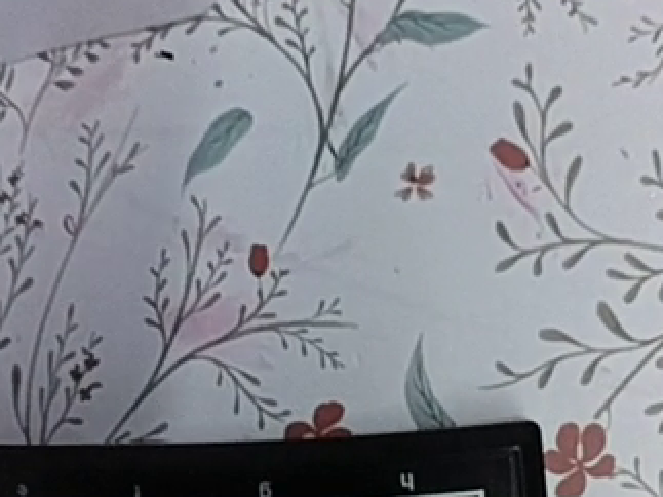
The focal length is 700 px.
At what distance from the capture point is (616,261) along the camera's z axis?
16.7 centimetres

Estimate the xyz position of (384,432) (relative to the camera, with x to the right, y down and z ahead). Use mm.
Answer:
(12, 44, 165)

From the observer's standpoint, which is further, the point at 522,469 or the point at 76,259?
the point at 76,259

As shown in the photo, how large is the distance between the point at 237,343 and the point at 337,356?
2.6 cm

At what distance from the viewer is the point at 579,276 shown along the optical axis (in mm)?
167

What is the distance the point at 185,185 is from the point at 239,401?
0.059m

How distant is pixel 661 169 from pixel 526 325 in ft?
0.186

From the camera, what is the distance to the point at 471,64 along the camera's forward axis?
18.4 cm

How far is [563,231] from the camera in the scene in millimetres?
170

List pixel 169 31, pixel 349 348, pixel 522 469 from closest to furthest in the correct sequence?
pixel 522 469 → pixel 349 348 → pixel 169 31

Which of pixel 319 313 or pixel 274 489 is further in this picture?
pixel 319 313

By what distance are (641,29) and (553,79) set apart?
0.033 metres

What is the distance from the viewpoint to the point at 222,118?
190 mm

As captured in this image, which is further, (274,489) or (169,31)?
(169,31)

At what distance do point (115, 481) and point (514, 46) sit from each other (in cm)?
15.3

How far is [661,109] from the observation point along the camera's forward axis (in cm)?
17.4

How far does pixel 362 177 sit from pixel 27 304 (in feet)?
0.328

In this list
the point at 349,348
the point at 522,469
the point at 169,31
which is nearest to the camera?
the point at 522,469

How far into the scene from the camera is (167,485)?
152 millimetres

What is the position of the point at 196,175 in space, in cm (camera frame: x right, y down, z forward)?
(-3.7, -2.0, 18.7)

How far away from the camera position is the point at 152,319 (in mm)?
180

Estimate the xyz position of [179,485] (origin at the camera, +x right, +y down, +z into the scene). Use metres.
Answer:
(-0.036, 0.053, 0.152)

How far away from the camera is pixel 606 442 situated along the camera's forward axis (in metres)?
0.157
